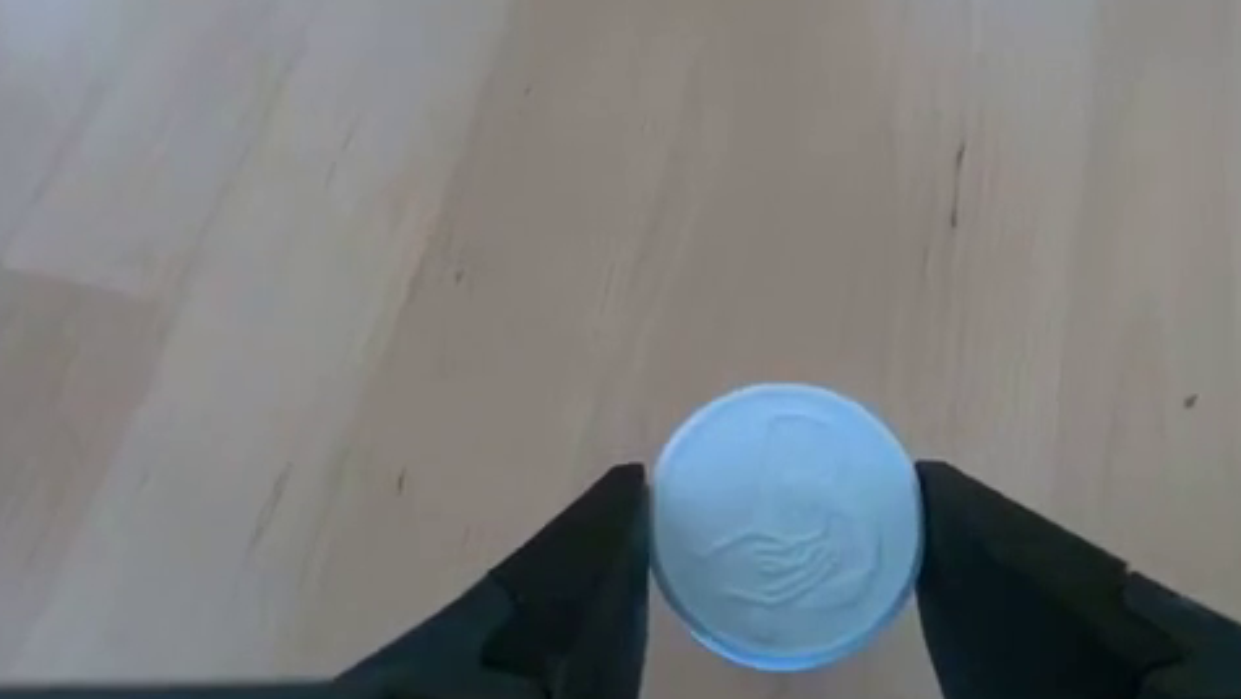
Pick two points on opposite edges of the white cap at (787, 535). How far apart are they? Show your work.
Actual size ≈ 3.3 cm
Edge pixels: (787, 384), (787, 669)
Size in pixels = 669 − 384 = 285 px
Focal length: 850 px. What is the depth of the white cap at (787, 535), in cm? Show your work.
Distance from the camera = focal length × actual size ÷ size in pixels = 850 × 3.3 ÷ 285 = 9.8 cm
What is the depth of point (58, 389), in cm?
17.8
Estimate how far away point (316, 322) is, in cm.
18.3
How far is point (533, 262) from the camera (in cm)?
18.7
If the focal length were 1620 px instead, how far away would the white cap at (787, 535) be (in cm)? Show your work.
Distance from the camera = focal length × actual size ÷ size in pixels = 1620 × 3.3 ÷ 285 = 18.8 cm
